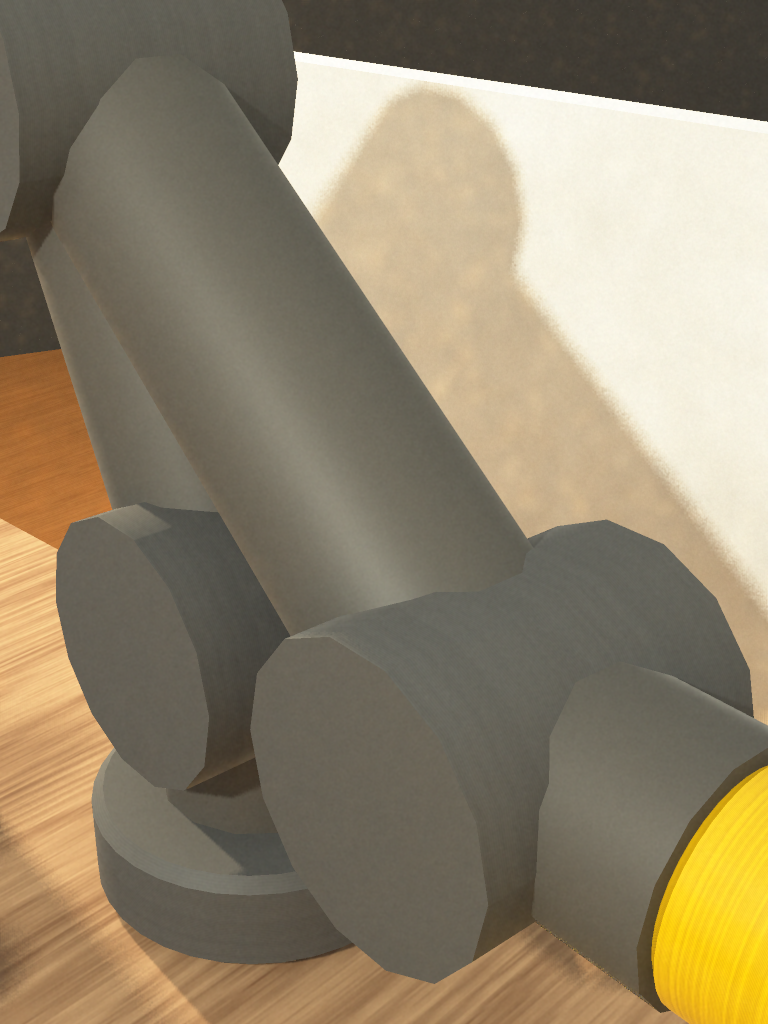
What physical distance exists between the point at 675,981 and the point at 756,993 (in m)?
0.020

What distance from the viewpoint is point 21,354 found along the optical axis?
11.782ft

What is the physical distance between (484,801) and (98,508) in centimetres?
255.9

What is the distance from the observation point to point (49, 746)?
547mm

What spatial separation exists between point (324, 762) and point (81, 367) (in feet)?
0.498

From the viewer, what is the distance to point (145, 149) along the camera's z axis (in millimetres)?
384

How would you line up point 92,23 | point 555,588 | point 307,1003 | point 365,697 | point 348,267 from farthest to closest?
1. point 348,267
2. point 307,1003
3. point 92,23
4. point 555,588
5. point 365,697

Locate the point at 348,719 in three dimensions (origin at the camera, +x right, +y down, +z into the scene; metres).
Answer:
(-0.008, 0.047, 0.322)

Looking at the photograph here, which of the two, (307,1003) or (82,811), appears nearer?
(307,1003)

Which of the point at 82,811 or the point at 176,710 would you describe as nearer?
the point at 176,710

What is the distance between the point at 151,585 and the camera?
0.395m

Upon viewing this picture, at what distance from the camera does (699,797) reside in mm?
289

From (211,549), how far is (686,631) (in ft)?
0.447

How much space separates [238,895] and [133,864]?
3.6cm

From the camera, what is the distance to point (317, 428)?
1.157 ft

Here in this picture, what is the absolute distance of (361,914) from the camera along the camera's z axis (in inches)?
13.46

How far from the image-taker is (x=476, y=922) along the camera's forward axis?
30.5 cm

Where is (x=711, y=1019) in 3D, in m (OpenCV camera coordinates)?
(0.065, 0.101, 0.284)

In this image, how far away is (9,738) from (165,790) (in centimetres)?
11.4

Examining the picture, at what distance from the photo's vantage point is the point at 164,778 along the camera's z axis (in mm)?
424

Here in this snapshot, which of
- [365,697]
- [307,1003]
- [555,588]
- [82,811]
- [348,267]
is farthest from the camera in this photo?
[348,267]

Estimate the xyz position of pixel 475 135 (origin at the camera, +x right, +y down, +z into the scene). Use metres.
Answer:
(0.038, -0.158, 0.596)
